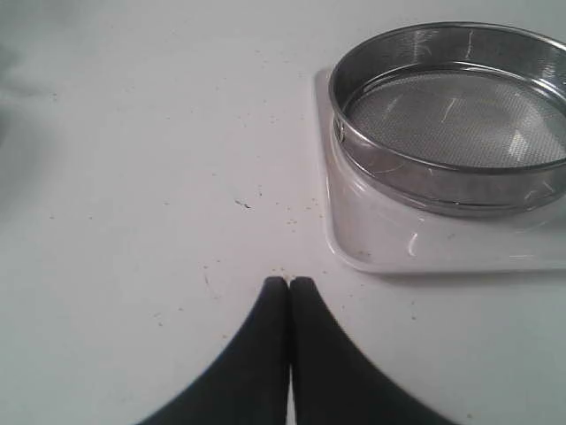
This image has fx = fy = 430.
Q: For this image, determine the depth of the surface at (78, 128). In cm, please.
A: It's about 40.7 centimetres away.
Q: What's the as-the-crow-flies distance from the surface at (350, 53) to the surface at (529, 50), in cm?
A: approx 15.3 centimetres
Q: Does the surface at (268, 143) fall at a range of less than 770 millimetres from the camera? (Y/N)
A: Y
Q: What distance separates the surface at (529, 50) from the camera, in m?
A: It's roughly 0.379 metres from the lens.
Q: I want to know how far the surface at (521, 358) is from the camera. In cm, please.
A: Somewhere near 23.6 centimetres.
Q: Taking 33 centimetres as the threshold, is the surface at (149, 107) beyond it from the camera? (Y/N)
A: Y
